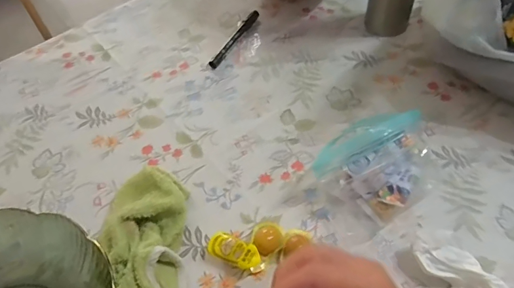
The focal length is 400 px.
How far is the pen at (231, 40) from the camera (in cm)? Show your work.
Opposite edges: (257, 11), (210, 67)
Physical size across the line of sight ≈ 11.3 cm
Size in pixels = √((257 − 210)² + (67 − 11)²) = 73 px
Depth = focal length × physical size / size in pixels = 400 × 11.3 / 73 = 61.9 cm
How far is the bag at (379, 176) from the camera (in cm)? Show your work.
Opposite edges: (319, 190), (427, 144)
Physical size across the line of sight ≈ 13.0 cm
Size in pixels = √((427 − 319)² + (190 − 144)²) = 117 px
Depth = focal length × physical size / size in pixels = 400 × 13.0 / 117 = 44.4 cm
